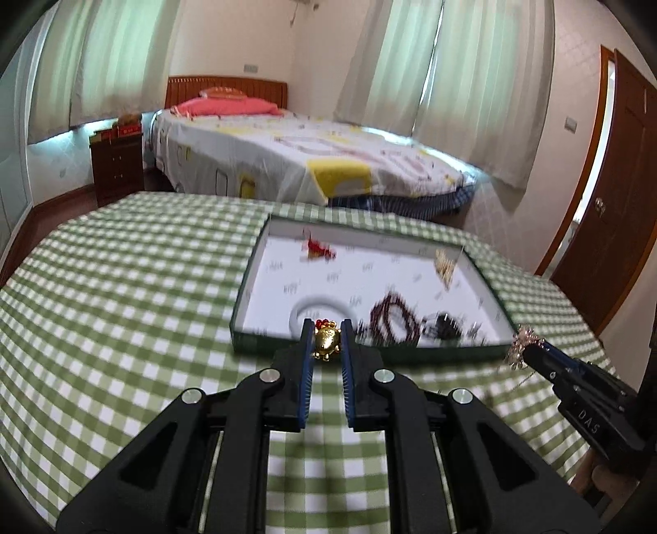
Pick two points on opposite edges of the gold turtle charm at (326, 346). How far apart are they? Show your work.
Actual span ≈ 2.1 cm
Opposite edges: (325, 361), (329, 321)
Span in the image = √((329 - 325)² + (361 - 321)²) = 40 px
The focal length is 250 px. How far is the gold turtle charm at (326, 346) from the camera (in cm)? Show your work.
Distance = focal length × actual span / span in the image = 250 × 2.1 / 40 = 13.1 cm
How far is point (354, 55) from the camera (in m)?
1.64
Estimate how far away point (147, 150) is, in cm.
165.9
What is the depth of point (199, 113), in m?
1.50
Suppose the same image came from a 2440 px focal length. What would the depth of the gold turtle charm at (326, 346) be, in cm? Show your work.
Distance = focal length × actual span / span in the image = 2440 × 2.1 / 40 = 128.1 cm
